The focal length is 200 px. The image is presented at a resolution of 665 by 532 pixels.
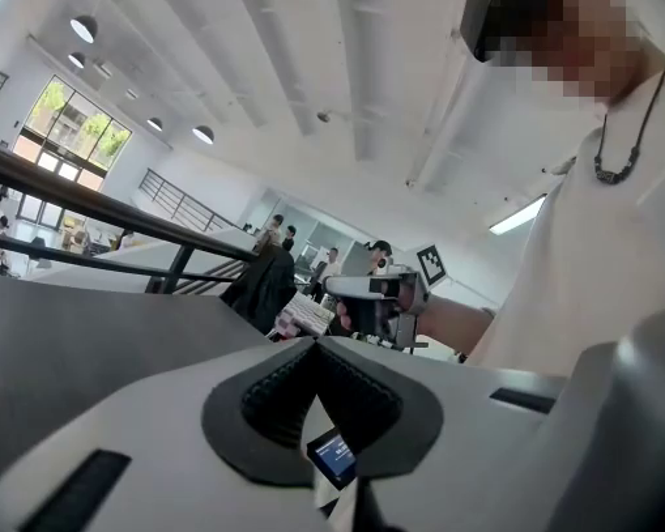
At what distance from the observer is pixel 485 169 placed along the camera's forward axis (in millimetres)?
2439

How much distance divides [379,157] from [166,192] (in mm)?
5871

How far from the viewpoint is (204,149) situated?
4.495 metres

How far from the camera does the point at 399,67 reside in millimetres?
1705

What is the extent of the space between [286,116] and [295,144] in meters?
0.738

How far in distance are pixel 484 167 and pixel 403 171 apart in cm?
168.0

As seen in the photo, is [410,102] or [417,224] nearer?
[410,102]

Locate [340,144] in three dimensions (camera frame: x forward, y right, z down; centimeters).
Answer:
(395.0, 20.8, -273.4)

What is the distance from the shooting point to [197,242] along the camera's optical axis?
2.679 feet

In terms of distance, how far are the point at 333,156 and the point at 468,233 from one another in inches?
136.26

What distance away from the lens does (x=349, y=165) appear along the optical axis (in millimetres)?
4144

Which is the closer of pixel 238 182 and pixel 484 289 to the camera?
pixel 484 289

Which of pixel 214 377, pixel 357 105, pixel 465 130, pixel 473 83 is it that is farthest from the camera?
pixel 357 105

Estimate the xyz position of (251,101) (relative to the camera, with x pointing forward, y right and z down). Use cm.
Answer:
(341.0, -185.0, -378.5)

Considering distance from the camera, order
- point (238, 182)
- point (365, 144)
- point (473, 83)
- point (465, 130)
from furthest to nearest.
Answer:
1. point (238, 182)
2. point (365, 144)
3. point (465, 130)
4. point (473, 83)

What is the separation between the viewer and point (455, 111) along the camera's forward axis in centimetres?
170.5

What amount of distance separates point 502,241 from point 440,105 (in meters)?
3.315

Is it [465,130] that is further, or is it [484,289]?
[484,289]

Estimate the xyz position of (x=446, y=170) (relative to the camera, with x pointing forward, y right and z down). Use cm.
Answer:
(296.7, 202.0, -161.5)

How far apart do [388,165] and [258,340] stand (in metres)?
4.177

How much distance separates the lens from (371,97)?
2376 mm

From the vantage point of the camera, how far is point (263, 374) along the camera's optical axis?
0.073 m

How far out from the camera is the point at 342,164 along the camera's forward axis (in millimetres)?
4163
